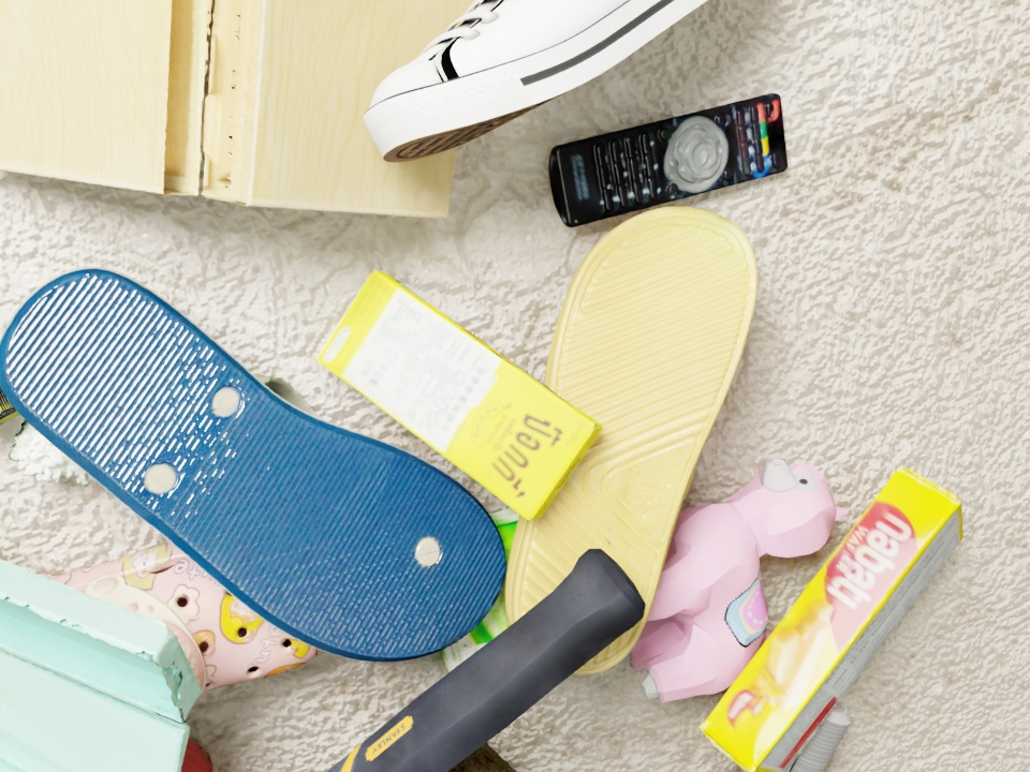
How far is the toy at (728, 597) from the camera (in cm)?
60.7
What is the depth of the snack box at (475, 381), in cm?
52.3
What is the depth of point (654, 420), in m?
0.518
